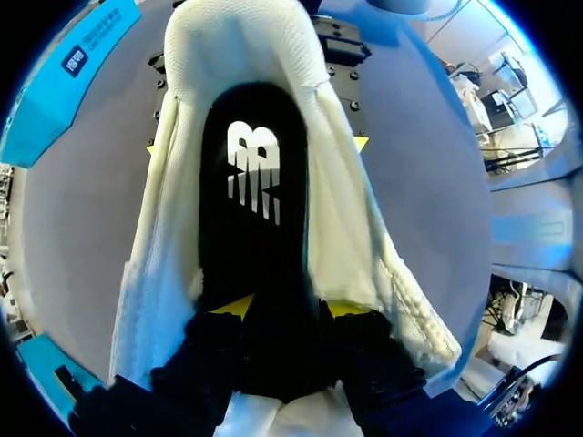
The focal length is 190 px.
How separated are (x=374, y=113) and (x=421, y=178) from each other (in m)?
0.079

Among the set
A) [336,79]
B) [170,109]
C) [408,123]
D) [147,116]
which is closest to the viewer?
[170,109]

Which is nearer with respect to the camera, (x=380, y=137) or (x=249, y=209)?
(x=249, y=209)

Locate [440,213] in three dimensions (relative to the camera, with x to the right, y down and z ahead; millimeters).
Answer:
(156, -10, 156)

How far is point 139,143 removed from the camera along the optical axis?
128 millimetres

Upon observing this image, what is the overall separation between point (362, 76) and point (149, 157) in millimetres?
228

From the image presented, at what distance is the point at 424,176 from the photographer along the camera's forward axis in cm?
15.5

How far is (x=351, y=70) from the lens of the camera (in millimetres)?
78

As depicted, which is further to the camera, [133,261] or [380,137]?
[380,137]

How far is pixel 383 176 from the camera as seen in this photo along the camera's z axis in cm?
14.9

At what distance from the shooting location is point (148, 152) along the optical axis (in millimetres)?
129

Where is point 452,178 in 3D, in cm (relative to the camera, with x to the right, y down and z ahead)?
(18.9, -5.1, 16.1)

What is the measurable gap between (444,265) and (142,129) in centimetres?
33.8

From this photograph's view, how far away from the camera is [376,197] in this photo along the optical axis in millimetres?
147

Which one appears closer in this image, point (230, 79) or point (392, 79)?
point (230, 79)

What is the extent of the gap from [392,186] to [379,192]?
1.6cm

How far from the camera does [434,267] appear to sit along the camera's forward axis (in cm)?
15.2

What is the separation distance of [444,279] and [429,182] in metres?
0.106

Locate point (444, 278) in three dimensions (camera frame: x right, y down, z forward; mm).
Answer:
(170, 60, 154)

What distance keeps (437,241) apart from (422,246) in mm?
26

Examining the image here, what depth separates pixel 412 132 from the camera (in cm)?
15.6

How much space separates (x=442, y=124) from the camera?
6.47 inches

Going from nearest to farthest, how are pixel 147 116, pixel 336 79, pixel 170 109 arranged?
pixel 170 109, pixel 336 79, pixel 147 116
